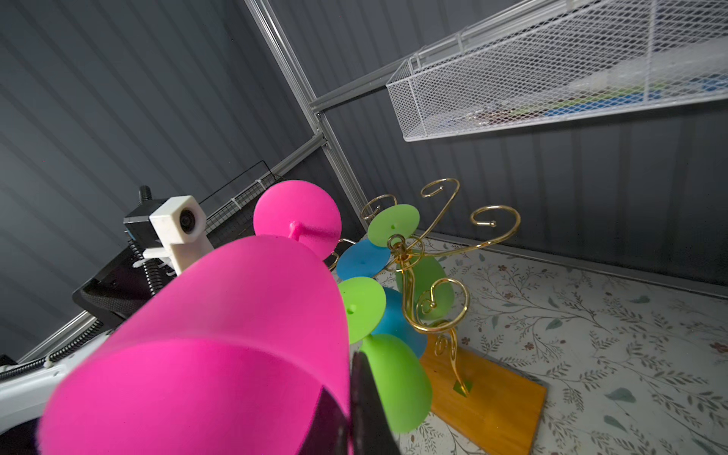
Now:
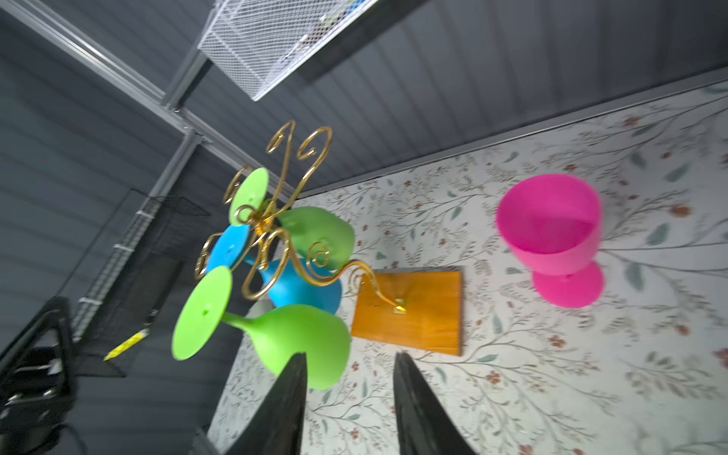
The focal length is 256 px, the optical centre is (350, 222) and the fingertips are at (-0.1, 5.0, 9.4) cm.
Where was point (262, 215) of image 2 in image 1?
[406, 248]
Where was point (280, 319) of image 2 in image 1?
[390, 346]
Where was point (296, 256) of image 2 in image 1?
[410, 295]
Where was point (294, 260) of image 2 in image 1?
[408, 297]
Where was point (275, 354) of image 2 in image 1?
[383, 380]
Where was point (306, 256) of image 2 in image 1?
[419, 299]
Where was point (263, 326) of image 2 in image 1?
[378, 347]
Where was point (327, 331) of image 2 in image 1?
[420, 380]
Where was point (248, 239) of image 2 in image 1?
[387, 263]
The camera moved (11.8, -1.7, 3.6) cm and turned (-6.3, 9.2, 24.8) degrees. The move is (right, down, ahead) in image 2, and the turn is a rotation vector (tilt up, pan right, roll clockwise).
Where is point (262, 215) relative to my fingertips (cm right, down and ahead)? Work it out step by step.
Match in image 1: (406, 248)
Lens distortion: small
Corrected for the turn = (406, 248) rotated by (6.3, -9.2, -24.8) degrees = (365, 204)
Disparity in x = 365 − 262 = 103 px
Pixels from centre = 365 − 350 = 15 px
Depth = (focal length × move right − pixels from centre × move ahead) ÷ disparity = (256 × 11.8 − 15 × 3.6) ÷ 103 = (3020.8 − 54) ÷ 103 = 2966.8 ÷ 103 = 28.8 cm
Right of the camera ≈ -10.0 cm
Down from the camera ≈ -0.6 cm
Offset = (right, down, depth) − fingertips = (-10.0, -0.6, 28.8) − (-0.1, 5.0, 9.4) = (-9.9, -5.6, 19.4) cm
Between the fingers? no
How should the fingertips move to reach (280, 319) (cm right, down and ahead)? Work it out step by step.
Match in image 1: (390, 346)
Lens distortion: small
Corrected for the turn = (390, 346) rotated by (6.3, -9.2, -24.8) degrees = (388, 293)
Disparity in x = 388 − 280 = 108 px
Pixels from centre = 388 − 350 = 38 px
Depth = (focal length × move right − pixels from centre × move ahead) ÷ disparity = (256 × 11.8 − 38 × 3.6) ÷ 108 = (3020.8 − 136.8) ÷ 108 = 2884 ÷ 108 = 26.7 cm
Right of the camera ≈ -7.4 cm
Down from the camera ≈ 9.5 cm
Offset = (right, down, depth) − fingertips = (-7.4, 9.5, 26.7) − (-0.1, 5.0, 9.4) = (-7.3, 4.5, 17.3) cm
Between the fingers? no
